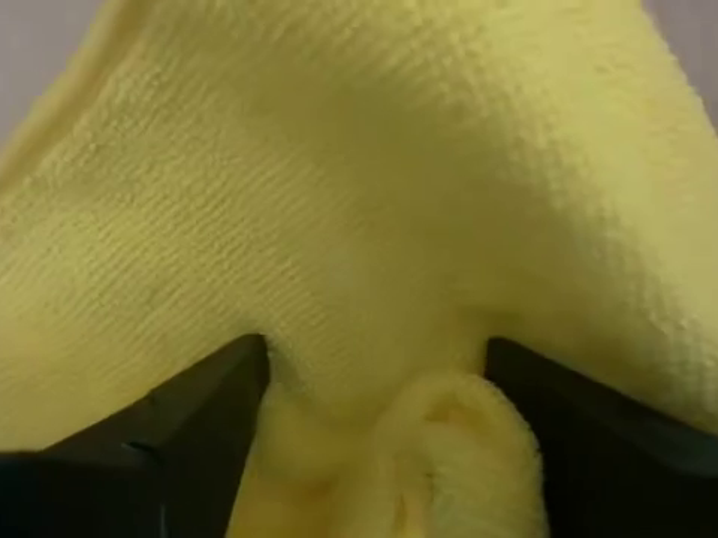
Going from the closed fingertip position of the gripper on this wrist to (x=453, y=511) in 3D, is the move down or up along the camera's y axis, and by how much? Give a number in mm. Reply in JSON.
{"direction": "down", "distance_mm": 23}

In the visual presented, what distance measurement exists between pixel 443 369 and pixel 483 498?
2.8cm

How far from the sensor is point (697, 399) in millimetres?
77

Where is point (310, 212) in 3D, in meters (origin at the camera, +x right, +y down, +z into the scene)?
(-0.010, -0.012, 0.100)

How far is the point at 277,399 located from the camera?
11.2cm

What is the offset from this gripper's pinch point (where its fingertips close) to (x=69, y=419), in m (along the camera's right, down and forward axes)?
(-0.072, 0.016, 0.000)

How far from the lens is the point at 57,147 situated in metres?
0.09

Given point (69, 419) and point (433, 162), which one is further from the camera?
point (69, 419)

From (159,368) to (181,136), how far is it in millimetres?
52

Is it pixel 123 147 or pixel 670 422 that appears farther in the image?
pixel 123 147

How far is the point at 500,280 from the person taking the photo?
9.4 cm

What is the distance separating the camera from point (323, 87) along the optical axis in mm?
86

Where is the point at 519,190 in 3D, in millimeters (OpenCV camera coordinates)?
(26, -13, 80)

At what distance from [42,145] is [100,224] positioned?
19 mm

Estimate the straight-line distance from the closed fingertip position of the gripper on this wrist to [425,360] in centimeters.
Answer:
1.1

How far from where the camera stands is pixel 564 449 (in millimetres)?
78

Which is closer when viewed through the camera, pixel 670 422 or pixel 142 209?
pixel 670 422

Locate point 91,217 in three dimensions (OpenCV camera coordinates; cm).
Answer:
(-5.7, -1.1, 10.1)

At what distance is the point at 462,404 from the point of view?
0.09m

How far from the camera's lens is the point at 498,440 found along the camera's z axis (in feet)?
0.29

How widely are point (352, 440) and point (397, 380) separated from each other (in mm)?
18

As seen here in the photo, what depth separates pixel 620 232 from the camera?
0.08 m

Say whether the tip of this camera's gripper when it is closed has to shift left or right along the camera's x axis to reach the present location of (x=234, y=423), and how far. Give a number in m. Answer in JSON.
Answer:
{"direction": "left", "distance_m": 0.026}

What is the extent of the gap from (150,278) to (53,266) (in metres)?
0.02

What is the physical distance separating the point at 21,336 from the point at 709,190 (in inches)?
5.58
